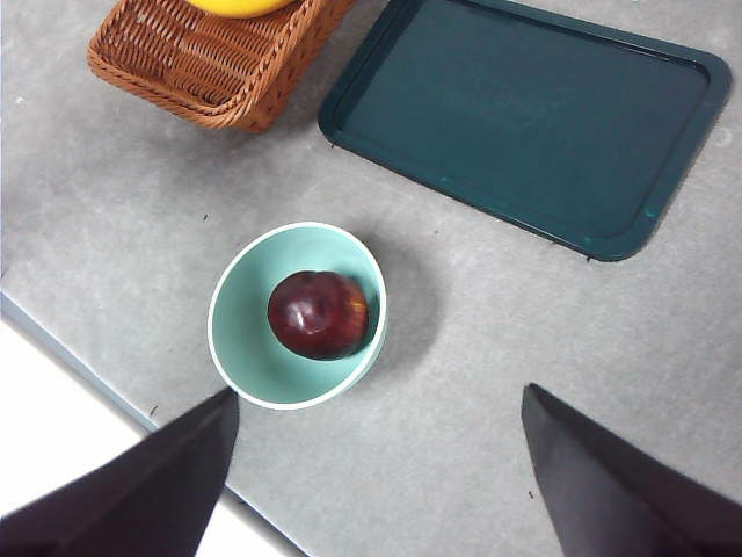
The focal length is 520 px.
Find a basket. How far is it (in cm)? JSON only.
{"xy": [223, 72], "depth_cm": 47.1}
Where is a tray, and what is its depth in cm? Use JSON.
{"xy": [562, 124], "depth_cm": 37.1}
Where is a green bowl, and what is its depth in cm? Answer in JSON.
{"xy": [279, 380], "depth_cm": 35.5}
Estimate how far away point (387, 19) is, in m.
0.44
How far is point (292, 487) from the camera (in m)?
0.35
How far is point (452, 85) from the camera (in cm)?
40.7
